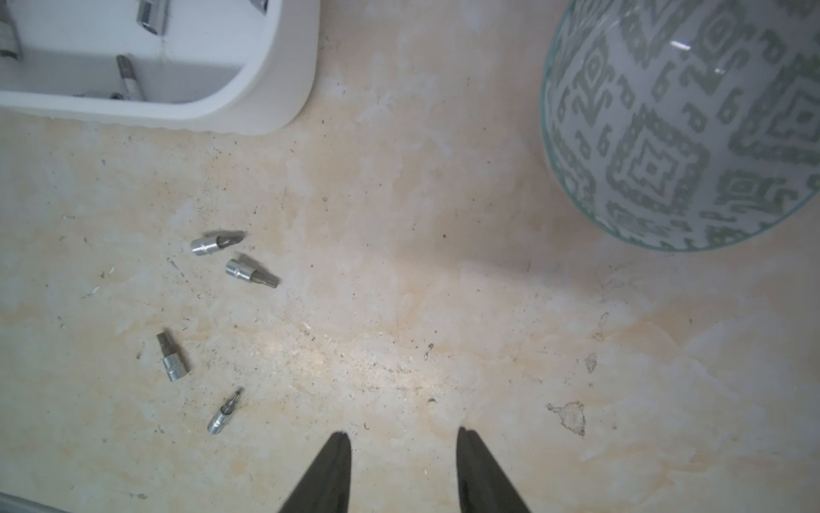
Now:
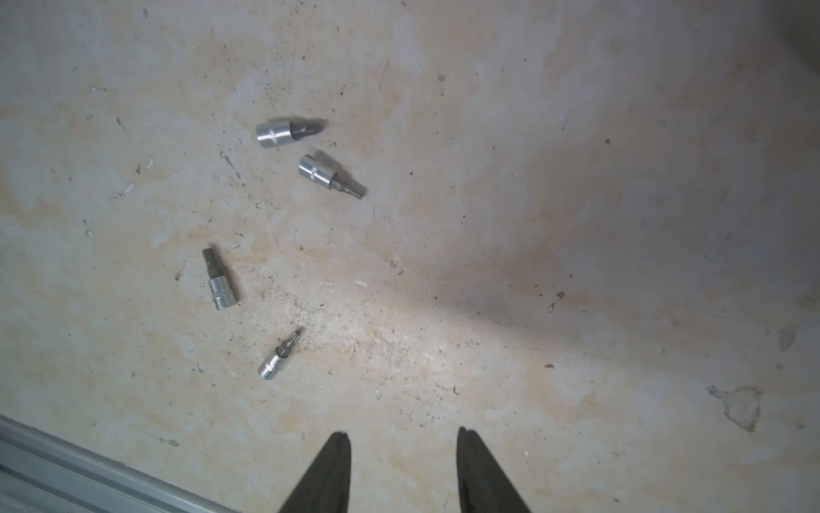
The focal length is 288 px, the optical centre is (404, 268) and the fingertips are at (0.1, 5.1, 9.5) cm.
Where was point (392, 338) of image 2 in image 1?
[312, 390]
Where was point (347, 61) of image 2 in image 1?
[256, 190]
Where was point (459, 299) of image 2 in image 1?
[359, 355]
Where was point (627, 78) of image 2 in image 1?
[450, 194]
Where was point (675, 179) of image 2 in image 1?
[494, 259]
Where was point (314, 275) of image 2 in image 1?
[247, 346]
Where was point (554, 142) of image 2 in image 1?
[408, 238]
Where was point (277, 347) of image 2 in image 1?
[222, 406]
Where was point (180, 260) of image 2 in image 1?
[140, 343]
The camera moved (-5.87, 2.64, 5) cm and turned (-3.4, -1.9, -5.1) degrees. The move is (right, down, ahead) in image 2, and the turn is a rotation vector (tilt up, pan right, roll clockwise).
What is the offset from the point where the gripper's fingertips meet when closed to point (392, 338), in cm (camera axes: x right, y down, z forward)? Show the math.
Match in image 1: (312, 390)
Lens distortion: small
With the camera's turn undone = (312, 390) rotated by (3.4, 1.9, 5.1) degrees = (315, 361)
Disparity in x = 315 - 392 = -77 px
Pixels from centre = 315 - 404 = -89 px
Depth = (focal length * move right - pixels from centre * move ahead) / disparity = (288 * (-5.87) - (-89) * 5) / (-77) = (-1690.56 - (-445)) / (-77) = -1245.56 / (-77) = 16.2 cm
Right of the camera ~ -0.7 cm
Down from the camera ~ 3.7 cm
Offset = (right, down, depth) - fingertips = (-0.7, 3.7, 16.2) - (0.1, 5.1, 9.5) = (-0.8, -1.4, 6.7) cm
If I closed now, would that point be between the fingertips? no
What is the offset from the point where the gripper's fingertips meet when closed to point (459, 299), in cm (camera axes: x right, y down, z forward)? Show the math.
Match in image 1: (359, 355)
Lens distortion: small
With the camera's turn undone = (359, 355) rotated by (3.4, 1.9, 5.1) degrees = (363, 332)
Disparity in x = 363 - 459 = -96 px
Pixels from centre = 363 - 404 = -41 px
Depth = (focal length * move right - pixels from centre * move ahead) / disparity = (288 * (-5.87) - (-41) * 5) / (-96) = (-1690.56 - (-205)) / (-96) = -1485.56 / (-96) = 15.5 cm
Right of the camera = (x - centre x) * depth / focal length = (459 - 404) * 15.5 / 288 = 3.0 cm
Down from the camera = (y - centre y) * depth / focal length = (299 - 268) * 15.5 / 288 = 1.7 cm
Offset = (right, down, depth) - fingertips = (3.0, 1.7, 15.5) - (0.1, 5.1, 9.5) = (2.9, -3.4, 6.0) cm
If I closed now, would that point be between the fingertips? no
